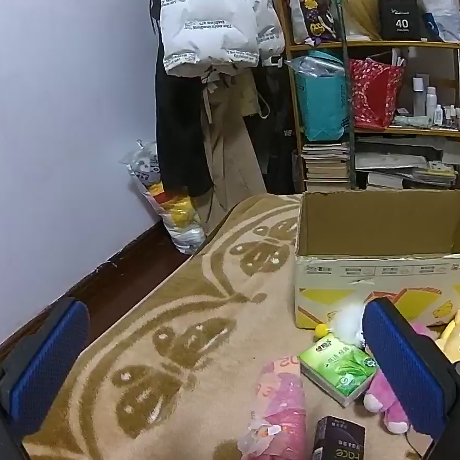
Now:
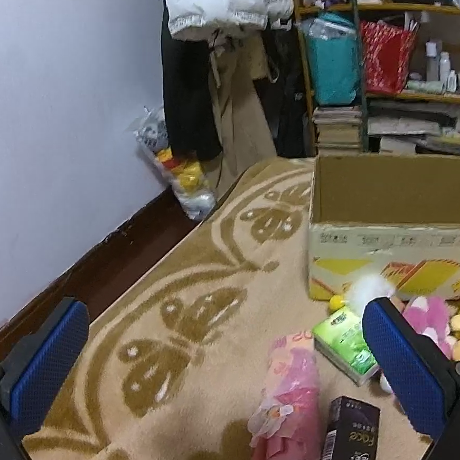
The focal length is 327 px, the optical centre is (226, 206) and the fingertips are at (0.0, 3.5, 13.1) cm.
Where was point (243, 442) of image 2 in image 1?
out of view
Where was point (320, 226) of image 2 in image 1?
[305, 258]
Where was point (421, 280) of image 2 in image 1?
[402, 307]
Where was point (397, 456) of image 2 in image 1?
out of view
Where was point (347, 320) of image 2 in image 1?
[332, 347]
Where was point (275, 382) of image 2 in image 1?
[263, 405]
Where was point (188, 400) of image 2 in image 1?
[180, 422]
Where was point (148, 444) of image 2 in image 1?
out of view
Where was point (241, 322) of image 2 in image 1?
[231, 350]
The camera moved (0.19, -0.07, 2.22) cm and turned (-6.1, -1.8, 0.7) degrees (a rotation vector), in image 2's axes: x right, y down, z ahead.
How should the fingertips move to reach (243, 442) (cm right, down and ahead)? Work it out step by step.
In image 1: out of view, so can't triangulate
Depth by eye ≈ 23.3 cm
Right of the camera ≈ 1.5 cm
Down from the camera ≈ 20.9 cm
From the fingertips = (right, down, depth) − fingertips = (1.5, 20.9, 23.3) − (0.0, 3.5, 13.1) = (1.5, 17.4, 10.2) cm
Would closing now pinch that exact spot? no
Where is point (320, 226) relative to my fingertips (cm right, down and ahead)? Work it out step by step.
In image 1: (305, 258)
Lens distortion: small
Corrected for the turn = (305, 258) rotated by (6.1, 1.8, -0.7) degrees = (315, 222)
Disparity in x = 315 − 320 = -5 px, too small to triangulate
Depth by eye ≈ 29.2 cm
Right of the camera ≈ 8.6 cm
Down from the camera ≈ 1.8 cm
From the fingertips = (right, down, depth) − fingertips = (8.6, 1.8, 29.2) − (0.0, 3.5, 13.1) = (8.6, -1.7, 16.1) cm
Would closing now pinch that exact spot? no
